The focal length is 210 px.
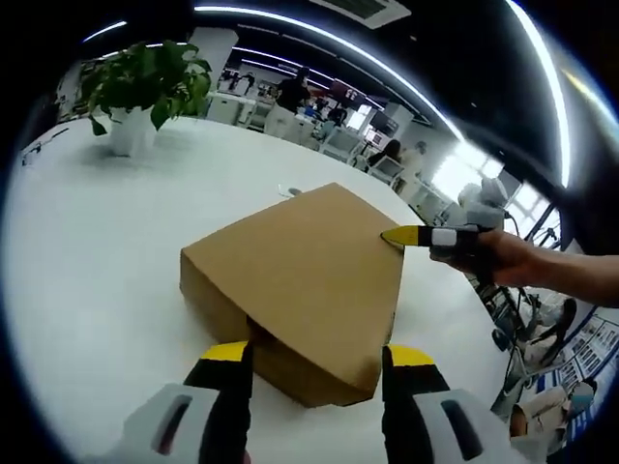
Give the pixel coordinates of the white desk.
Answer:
(106, 251)

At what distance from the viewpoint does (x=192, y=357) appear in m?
0.140

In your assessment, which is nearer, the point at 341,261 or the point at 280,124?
the point at 341,261

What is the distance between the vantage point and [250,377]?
85 millimetres

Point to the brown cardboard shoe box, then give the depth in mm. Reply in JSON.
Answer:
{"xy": [294, 280], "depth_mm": 129}

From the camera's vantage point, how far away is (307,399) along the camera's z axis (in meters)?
0.120

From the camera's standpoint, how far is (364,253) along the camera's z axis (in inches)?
8.27

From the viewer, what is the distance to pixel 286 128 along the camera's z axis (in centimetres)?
229.9

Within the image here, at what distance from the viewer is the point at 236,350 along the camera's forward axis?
0.092 metres

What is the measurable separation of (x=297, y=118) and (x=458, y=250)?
2865mm

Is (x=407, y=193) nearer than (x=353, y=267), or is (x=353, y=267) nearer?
(x=353, y=267)

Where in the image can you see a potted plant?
[145,92]

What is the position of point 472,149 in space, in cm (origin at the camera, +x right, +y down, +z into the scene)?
(364.2, -241.8, 333.9)

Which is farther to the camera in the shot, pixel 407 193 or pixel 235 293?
pixel 407 193

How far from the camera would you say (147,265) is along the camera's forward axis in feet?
0.570

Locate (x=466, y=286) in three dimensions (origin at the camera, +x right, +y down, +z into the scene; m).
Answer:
(0.536, 0.127, 0.589)

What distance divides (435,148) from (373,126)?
2459 millimetres

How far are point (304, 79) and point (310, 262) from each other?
2.720m

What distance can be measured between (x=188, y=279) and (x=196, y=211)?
20.0 cm

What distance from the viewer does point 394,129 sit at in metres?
2.926
